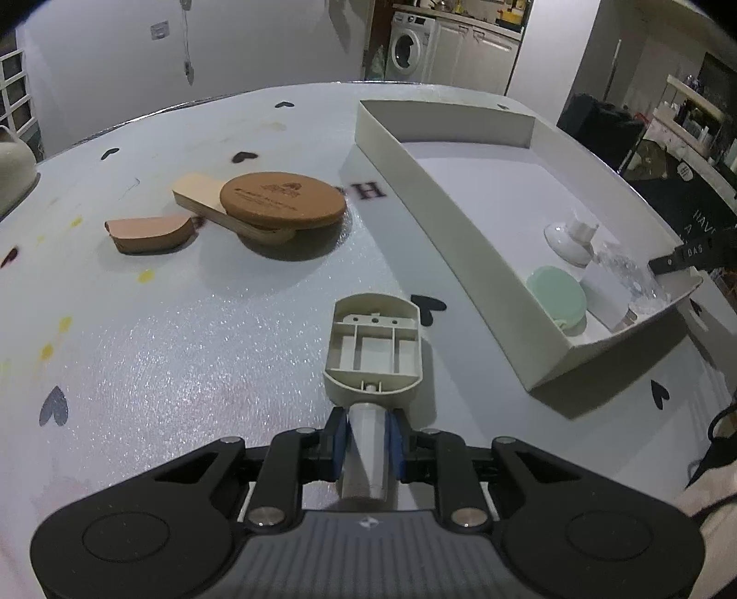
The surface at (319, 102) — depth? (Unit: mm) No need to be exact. 415 millimeters
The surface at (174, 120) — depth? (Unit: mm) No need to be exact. 368 millimeters
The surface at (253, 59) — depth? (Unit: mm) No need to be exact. 774 millimeters
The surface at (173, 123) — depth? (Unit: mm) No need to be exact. 361 millimeters
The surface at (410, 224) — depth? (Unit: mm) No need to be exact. 265 millimeters
